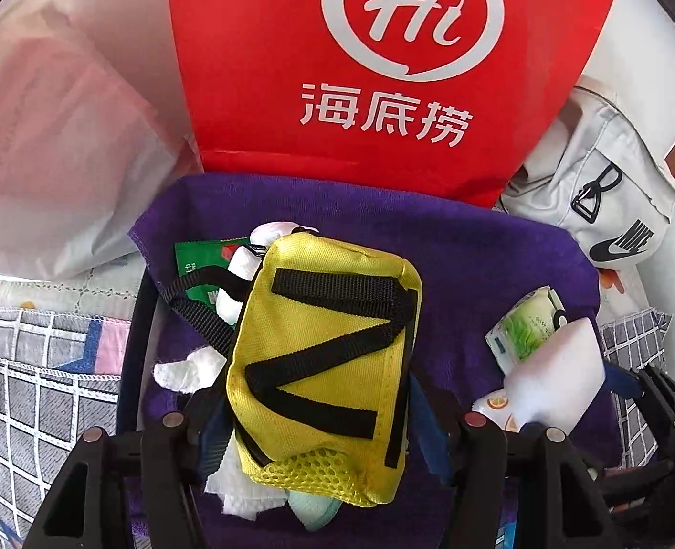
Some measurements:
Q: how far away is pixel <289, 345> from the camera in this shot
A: 4.1 in
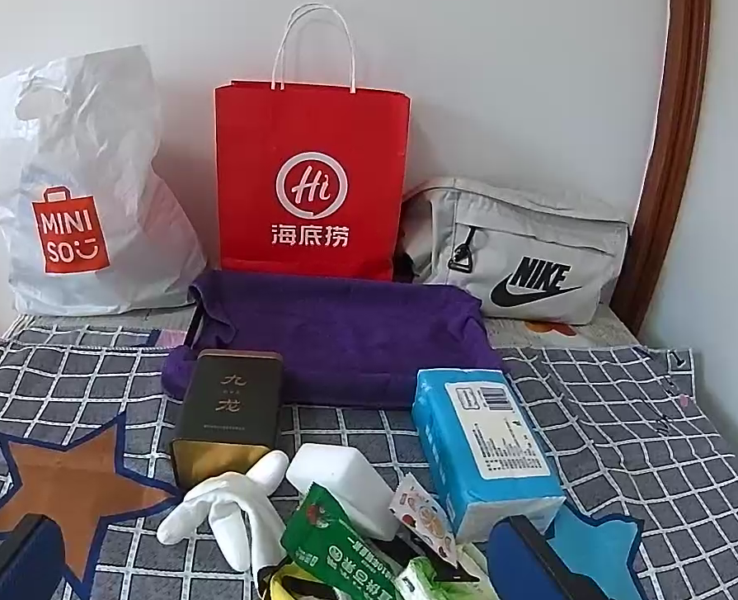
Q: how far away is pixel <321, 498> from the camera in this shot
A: 11.6 in
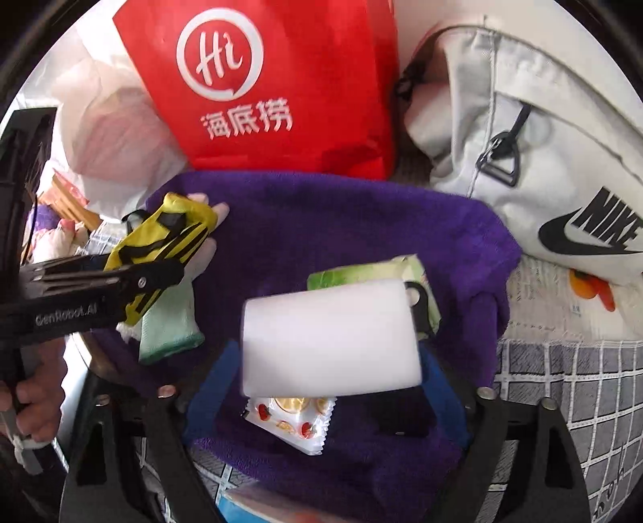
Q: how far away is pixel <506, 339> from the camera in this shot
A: 5.4 in
